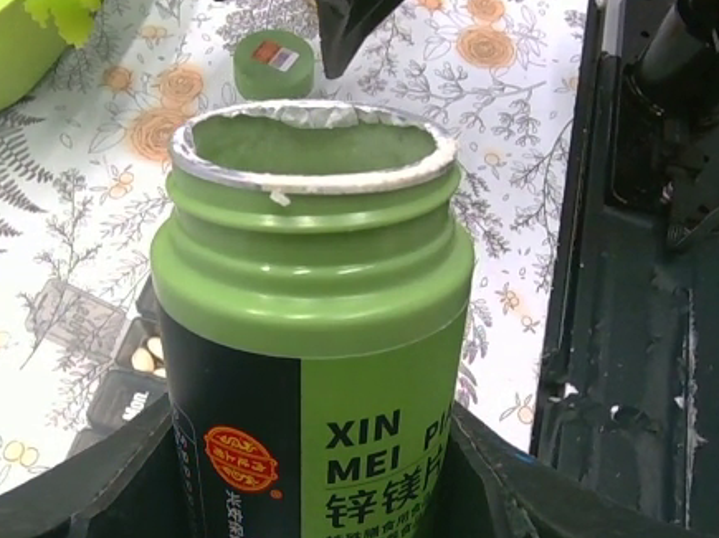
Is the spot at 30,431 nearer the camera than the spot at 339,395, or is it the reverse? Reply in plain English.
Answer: That's the spot at 339,395.
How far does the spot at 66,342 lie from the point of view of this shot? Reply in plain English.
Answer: Approximately 309 millimeters.
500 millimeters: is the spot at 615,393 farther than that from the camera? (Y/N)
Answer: N
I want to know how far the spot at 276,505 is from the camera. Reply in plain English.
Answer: Close to 93 millimeters.
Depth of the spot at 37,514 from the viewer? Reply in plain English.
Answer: Around 73 millimeters.
